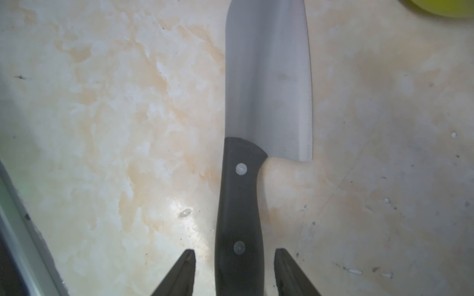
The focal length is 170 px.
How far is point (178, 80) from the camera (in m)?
0.136
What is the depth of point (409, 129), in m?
0.120
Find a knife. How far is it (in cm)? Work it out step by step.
Pixel: (269, 102)
Edge pixels: (224, 146), (311, 150)
Size in the image = √((311 - 224)² + (150 - 146)²) = 87 px
Real size ≈ 6.5 cm
Depth = focal length · real size / size in the image = 170 · 6.5 / 87 = 12.7 cm
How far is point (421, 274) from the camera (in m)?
0.112
